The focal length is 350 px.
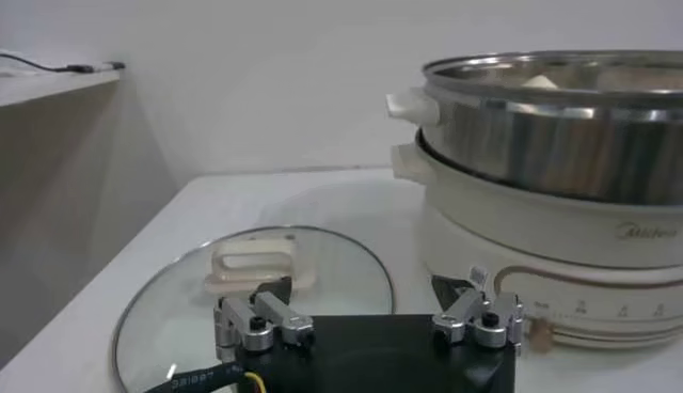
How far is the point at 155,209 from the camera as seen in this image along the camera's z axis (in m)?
0.766

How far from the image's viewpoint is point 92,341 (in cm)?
35.2

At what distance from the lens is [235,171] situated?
0.725 meters

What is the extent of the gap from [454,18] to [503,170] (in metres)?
0.430

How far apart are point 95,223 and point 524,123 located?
0.870 meters

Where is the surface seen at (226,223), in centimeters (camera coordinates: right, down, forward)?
(-17.9, 3.3, 54.8)

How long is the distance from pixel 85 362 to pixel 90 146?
0.527 m

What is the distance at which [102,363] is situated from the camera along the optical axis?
1.068 ft

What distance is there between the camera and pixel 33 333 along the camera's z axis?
3.067 ft

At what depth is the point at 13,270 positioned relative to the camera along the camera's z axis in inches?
33.20

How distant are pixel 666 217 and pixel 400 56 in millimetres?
479

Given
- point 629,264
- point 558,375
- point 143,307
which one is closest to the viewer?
point 629,264

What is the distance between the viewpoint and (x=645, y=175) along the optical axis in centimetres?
22.2

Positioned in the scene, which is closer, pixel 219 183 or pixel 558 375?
pixel 558 375

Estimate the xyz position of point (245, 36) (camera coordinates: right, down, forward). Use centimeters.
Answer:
(-16.6, -28.7, 60.9)

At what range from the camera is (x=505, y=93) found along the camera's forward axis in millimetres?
250
